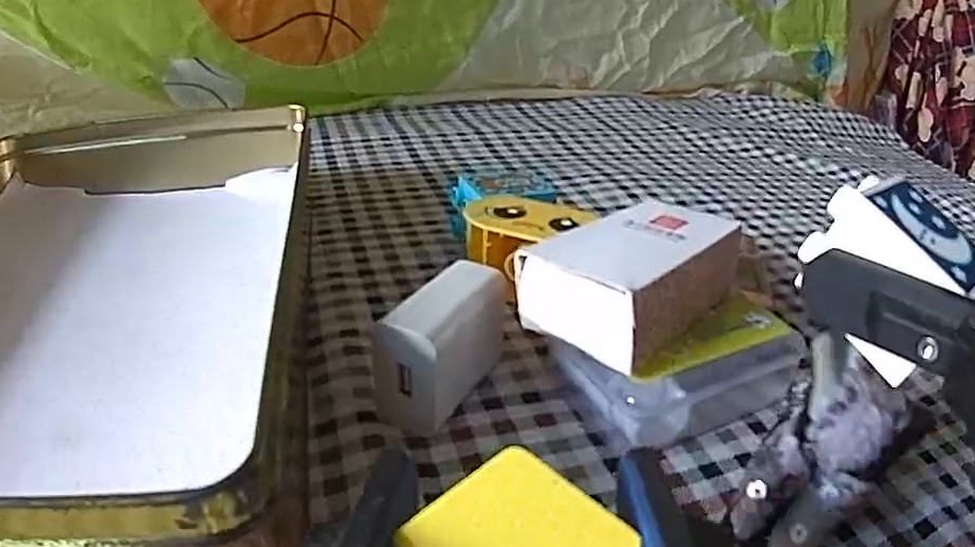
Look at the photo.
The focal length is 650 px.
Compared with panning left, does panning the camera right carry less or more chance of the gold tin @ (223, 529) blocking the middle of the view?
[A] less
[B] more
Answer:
[A]
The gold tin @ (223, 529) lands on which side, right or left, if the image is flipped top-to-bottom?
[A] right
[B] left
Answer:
[B]
